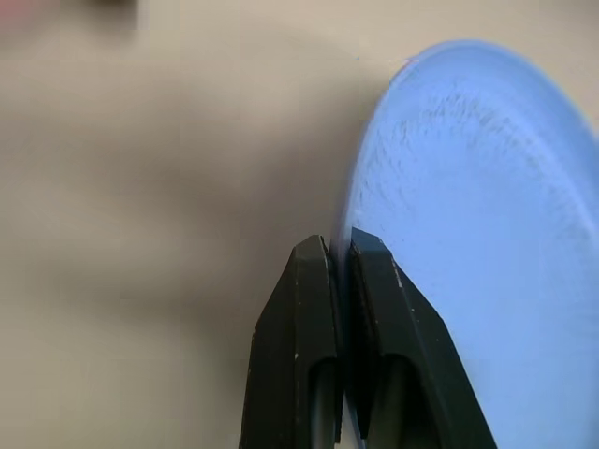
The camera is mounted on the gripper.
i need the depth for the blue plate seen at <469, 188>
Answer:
Roughly 151 mm from the viewpoint.
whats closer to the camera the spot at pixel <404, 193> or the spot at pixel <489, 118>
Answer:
Closer: the spot at pixel <404, 193>
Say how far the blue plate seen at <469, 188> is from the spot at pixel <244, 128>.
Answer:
My estimate is 95 mm.
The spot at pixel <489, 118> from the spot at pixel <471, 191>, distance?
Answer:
Around 39 mm, point to point.
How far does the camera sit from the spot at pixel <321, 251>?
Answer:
I'd say 79 mm.
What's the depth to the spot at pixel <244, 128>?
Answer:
146 mm, roughly.
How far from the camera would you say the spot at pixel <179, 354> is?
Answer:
107 mm from the camera.
